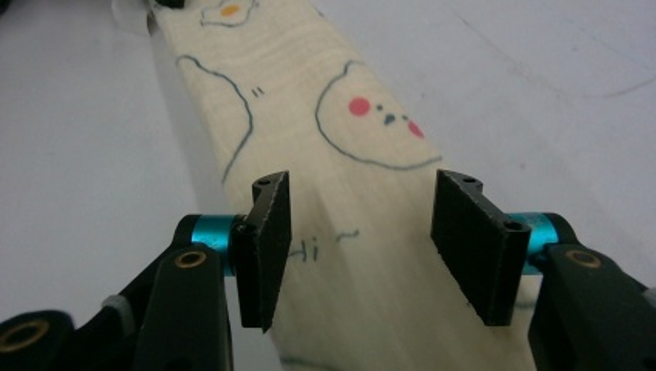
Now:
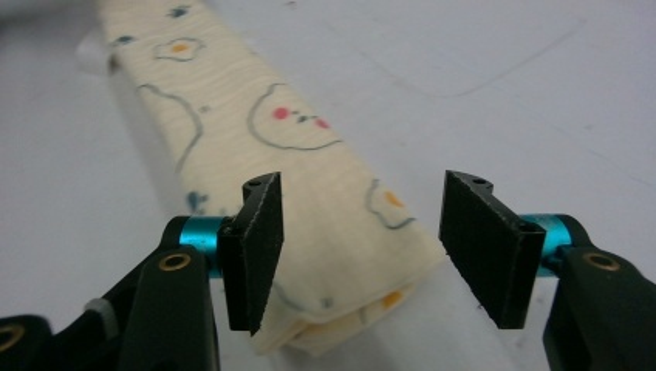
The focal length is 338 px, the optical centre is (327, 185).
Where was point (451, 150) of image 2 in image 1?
[594, 181]
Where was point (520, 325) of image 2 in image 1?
on the gripper
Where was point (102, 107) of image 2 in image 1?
[139, 77]
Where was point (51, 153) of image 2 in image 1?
[84, 134]
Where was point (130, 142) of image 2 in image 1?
[170, 128]
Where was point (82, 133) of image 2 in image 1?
[117, 110]
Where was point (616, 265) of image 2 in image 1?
on the gripper
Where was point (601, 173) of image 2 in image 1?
out of view
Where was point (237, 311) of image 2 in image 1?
on the gripper
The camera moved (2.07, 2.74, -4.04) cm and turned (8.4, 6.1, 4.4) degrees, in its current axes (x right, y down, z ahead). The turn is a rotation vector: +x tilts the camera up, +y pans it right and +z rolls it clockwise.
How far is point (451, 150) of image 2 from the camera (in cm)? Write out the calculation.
Same point in image 1: (594, 181)
Lens distortion: small
Without the rotation = (594, 181) rotated by (-8.4, -6.1, -4.4) degrees = (542, 211)
Shift in x = 542 - 451 = 91 px
Pixels from centre = 542 - 327 = 215 px
Depth = (focal length * move right - pixels from centre * move ahead) / shift = (338 * 2.07 - 215 * (-4.04)) / 91 = (699.66 - (-868.6)) / 91 = 1568.26 / 91 = 17.2 cm
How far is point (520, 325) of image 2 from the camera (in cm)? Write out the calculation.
Same point in image 1: it moves with the camera, so can't triangulate
Estimated depth ≈ 7.4 cm
